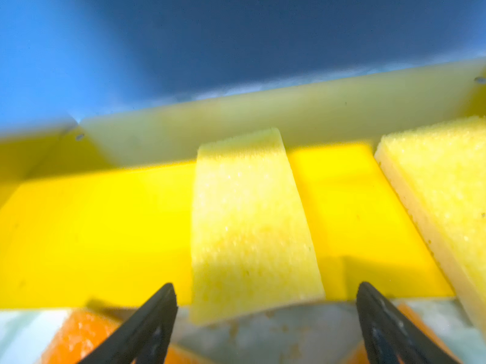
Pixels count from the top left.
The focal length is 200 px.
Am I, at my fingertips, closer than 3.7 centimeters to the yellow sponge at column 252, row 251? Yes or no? Yes.
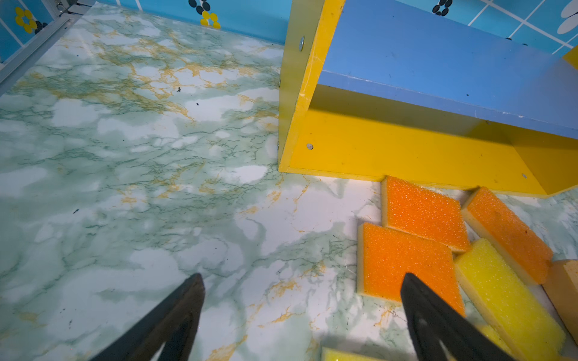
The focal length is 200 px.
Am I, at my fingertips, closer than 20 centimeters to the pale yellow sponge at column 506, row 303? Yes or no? No.
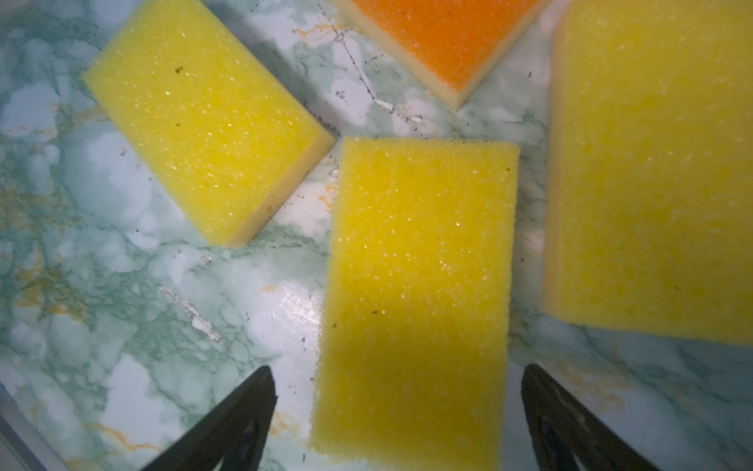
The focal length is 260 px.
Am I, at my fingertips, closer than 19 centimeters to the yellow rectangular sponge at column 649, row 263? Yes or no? Yes.
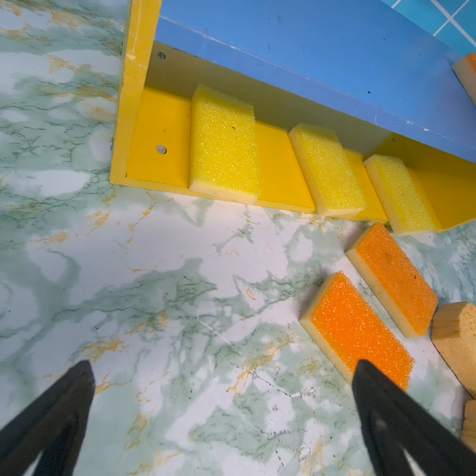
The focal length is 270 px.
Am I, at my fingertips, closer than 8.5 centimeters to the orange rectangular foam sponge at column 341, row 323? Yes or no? No.
